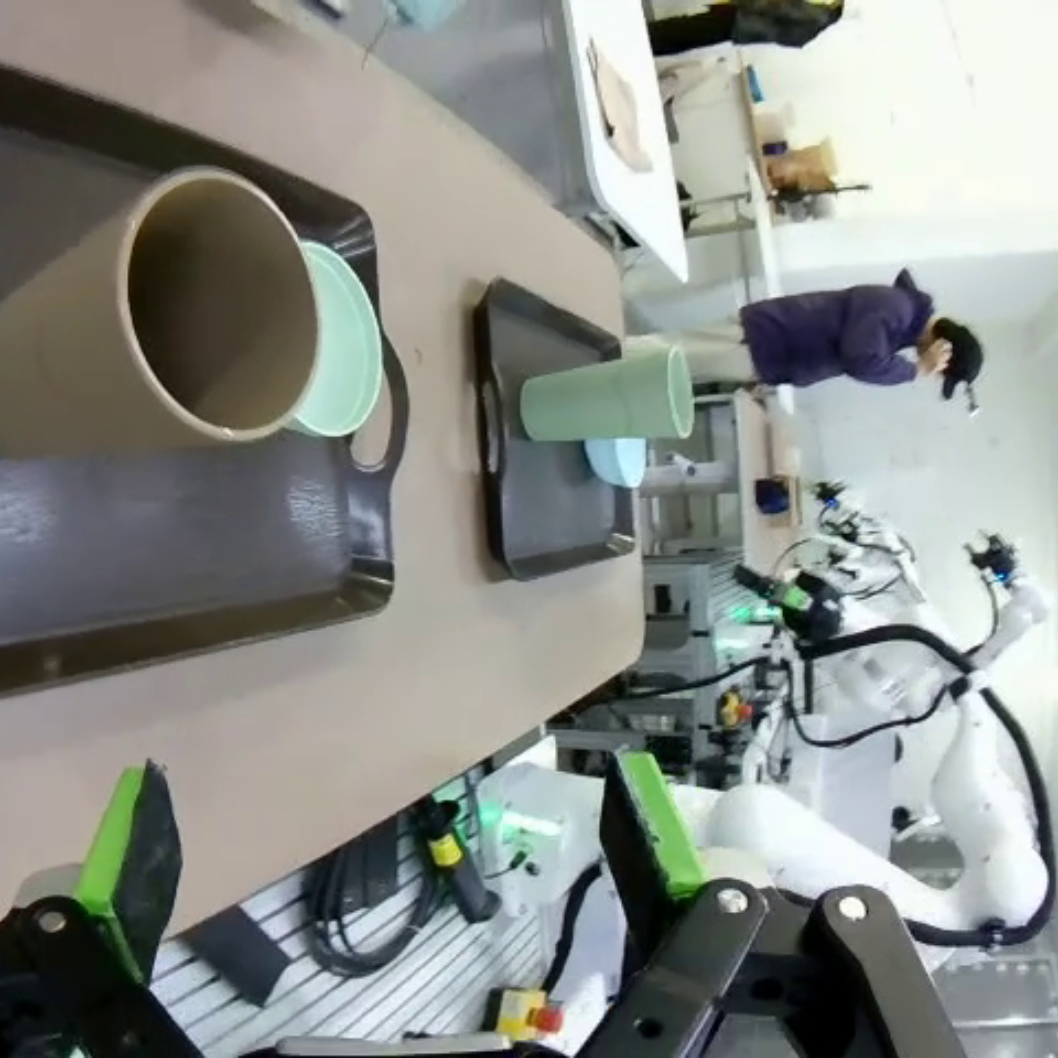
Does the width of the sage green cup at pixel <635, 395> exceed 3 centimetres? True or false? true
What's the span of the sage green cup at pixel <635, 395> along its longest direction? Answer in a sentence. Measured along its longest side, the sage green cup at pixel <635, 395> is about 17.3 centimetres.
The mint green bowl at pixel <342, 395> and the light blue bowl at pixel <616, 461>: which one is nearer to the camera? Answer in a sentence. The mint green bowl at pixel <342, 395> and the light blue bowl at pixel <616, 461> differ in depth, and the closer of them is the mint green bowl.
